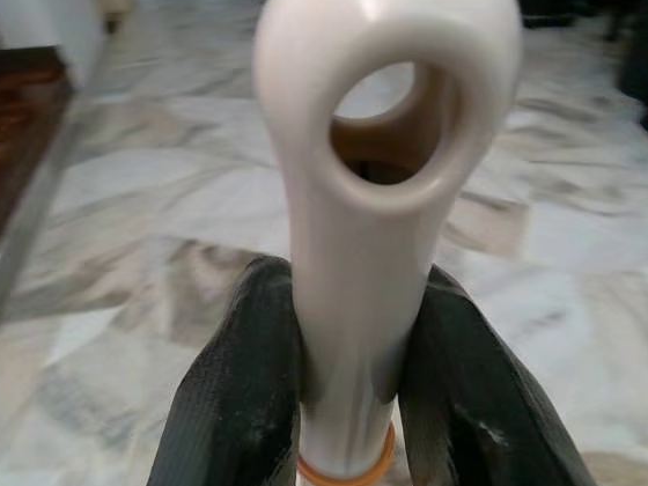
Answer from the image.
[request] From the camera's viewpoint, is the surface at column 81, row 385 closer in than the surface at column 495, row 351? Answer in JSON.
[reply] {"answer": false}
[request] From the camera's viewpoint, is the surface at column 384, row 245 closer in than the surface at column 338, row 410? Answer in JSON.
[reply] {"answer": true}
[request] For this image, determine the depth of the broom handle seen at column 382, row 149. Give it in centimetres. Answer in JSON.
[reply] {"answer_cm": 7}
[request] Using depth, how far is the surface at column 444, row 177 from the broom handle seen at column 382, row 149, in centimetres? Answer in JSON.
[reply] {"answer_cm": 1}
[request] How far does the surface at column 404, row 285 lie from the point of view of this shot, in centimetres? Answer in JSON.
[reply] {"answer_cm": 7}
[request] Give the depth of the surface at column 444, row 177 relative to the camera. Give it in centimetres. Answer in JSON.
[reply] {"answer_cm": 6}
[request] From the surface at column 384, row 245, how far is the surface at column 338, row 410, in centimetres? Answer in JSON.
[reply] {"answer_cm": 4}
